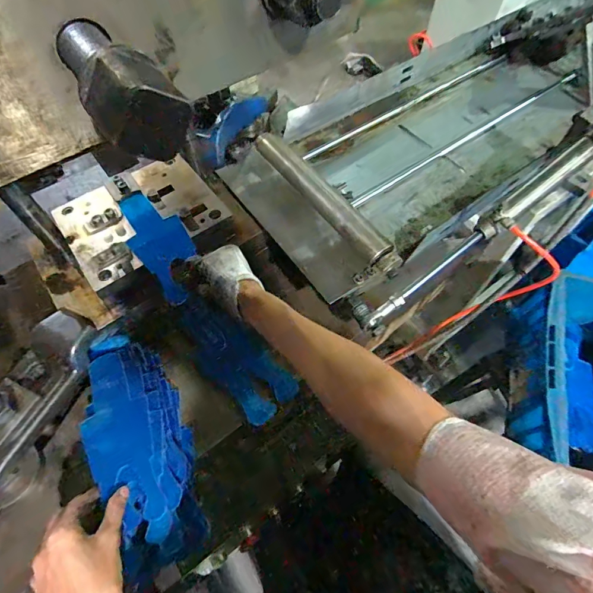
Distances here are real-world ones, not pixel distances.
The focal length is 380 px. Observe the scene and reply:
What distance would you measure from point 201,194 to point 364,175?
274 mm

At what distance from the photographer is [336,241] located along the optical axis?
1.708 ft

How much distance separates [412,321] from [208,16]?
106.4 centimetres

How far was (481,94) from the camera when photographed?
28.64 inches

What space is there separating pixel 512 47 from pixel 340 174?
1.743 feet

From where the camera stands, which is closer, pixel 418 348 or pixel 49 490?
pixel 49 490

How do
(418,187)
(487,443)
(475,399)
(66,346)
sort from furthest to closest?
1. (475,399)
2. (418,187)
3. (66,346)
4. (487,443)

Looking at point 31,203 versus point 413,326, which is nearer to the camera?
point 31,203

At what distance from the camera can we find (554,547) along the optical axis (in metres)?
0.200

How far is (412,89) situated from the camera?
734mm

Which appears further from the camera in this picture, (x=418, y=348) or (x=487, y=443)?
(x=418, y=348)

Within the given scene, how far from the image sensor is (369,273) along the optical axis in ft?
1.645

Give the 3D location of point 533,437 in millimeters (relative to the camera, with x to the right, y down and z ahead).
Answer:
(343, 199, 579)

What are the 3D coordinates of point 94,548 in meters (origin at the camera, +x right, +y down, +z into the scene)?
(-0.172, 0.211, 0.338)

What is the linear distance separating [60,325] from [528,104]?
0.867 meters

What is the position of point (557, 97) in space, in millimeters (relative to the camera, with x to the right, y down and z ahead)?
(511, -394, 725)

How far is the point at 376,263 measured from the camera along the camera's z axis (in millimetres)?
511

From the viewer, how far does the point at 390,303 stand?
48.3 centimetres

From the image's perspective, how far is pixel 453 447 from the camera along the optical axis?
0.255 metres

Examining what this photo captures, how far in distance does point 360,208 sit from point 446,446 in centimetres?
42.0

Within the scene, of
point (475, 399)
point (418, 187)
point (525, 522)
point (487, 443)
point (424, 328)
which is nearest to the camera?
point (525, 522)

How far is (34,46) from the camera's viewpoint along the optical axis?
6.54 inches

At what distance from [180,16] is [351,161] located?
480 millimetres
